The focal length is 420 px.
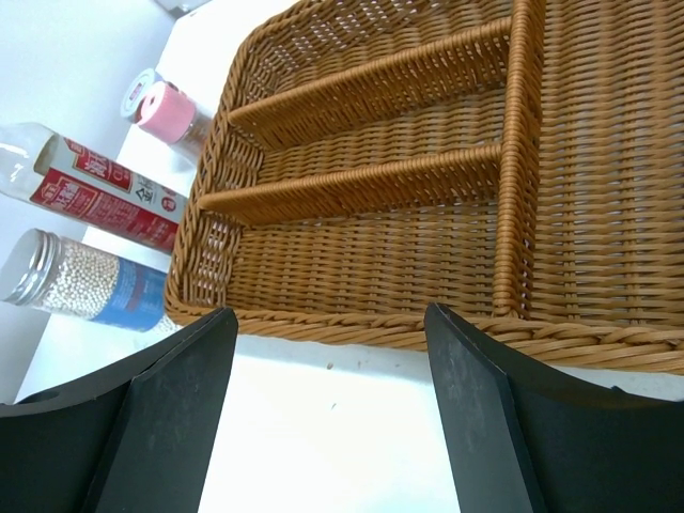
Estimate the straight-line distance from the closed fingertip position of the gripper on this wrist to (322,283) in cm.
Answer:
16.5

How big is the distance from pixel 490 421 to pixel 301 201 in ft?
0.81

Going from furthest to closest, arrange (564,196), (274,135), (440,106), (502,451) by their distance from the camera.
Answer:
(274,135)
(440,106)
(564,196)
(502,451)

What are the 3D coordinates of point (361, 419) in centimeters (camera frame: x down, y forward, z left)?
(10.1, 26.6, -1.1)

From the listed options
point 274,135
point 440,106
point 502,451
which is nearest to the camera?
point 502,451

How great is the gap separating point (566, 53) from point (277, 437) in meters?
0.32

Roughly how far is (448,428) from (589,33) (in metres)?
0.26

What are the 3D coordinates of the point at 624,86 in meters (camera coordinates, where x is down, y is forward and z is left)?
(-0.098, 0.233, -0.157)

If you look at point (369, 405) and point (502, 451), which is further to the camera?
point (369, 405)

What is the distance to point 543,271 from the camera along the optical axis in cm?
22.6

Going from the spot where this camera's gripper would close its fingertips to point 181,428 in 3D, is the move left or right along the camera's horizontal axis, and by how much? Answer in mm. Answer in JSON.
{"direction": "left", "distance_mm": 34}

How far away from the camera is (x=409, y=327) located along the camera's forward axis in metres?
0.20

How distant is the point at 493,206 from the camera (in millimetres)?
256

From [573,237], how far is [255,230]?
0.26m

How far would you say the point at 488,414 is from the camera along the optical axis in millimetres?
84

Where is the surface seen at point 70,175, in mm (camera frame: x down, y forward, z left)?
(-69, 339, 223)

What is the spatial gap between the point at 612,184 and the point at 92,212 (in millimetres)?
388

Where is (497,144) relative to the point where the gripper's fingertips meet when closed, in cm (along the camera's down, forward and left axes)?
(-7.7, 6.2, -8.2)

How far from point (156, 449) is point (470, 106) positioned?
28.3cm

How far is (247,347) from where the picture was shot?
1.138 feet

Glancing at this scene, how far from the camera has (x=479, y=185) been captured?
0.25 m

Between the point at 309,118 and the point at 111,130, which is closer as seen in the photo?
the point at 309,118

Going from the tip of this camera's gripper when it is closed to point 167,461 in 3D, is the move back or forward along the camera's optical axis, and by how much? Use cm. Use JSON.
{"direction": "back", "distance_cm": 5.8}

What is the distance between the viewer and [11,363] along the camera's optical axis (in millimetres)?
635

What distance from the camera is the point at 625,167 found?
0.719 feet

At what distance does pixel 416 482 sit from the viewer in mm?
234

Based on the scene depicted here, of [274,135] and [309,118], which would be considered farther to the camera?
[274,135]
